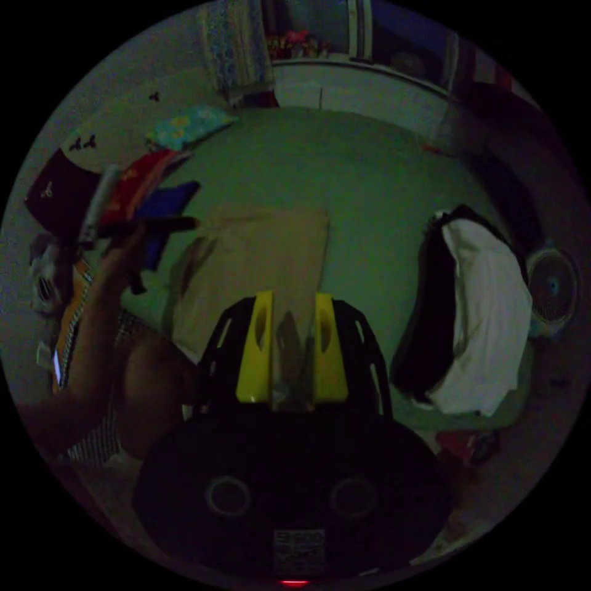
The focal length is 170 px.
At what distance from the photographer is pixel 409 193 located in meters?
0.446

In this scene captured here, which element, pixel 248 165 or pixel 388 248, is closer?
pixel 388 248

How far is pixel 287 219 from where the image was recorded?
442 millimetres

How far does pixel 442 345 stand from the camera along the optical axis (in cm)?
22.8

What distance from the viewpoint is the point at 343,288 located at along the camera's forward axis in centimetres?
37.9

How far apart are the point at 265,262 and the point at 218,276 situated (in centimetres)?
13.0

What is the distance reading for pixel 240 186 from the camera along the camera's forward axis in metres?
0.515

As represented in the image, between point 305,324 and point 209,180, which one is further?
point 209,180

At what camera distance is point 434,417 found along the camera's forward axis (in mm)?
300

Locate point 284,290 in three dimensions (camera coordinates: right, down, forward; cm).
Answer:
(-3.0, -2.6, 40.3)

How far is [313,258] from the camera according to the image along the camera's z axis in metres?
0.408

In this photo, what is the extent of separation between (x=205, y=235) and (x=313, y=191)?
35.7 centimetres

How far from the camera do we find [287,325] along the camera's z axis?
0.383 m

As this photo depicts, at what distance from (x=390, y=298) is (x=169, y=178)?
1154 millimetres

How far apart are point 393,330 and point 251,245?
0.407 metres

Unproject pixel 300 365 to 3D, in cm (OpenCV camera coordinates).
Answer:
(0.8, 14.0, 36.2)

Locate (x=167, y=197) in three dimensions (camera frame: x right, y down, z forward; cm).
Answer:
(-52.4, -41.9, 50.7)

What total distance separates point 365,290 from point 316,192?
13.19 inches

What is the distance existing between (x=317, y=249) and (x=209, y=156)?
33.70 inches

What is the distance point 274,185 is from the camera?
49.7 centimetres
